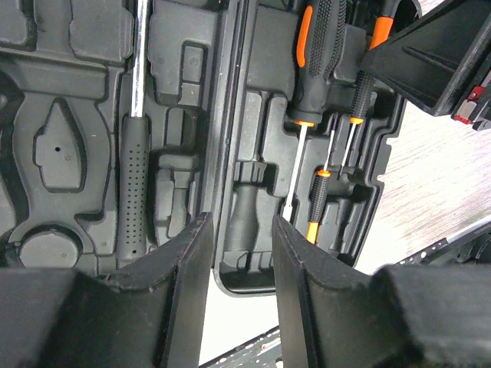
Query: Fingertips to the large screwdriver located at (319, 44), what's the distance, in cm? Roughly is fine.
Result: 14 cm
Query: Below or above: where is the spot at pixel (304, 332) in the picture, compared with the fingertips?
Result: below
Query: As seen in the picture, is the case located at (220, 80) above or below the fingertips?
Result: above
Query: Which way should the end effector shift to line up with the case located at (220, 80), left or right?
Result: left
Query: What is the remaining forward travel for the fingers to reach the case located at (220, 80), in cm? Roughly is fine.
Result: 9 cm
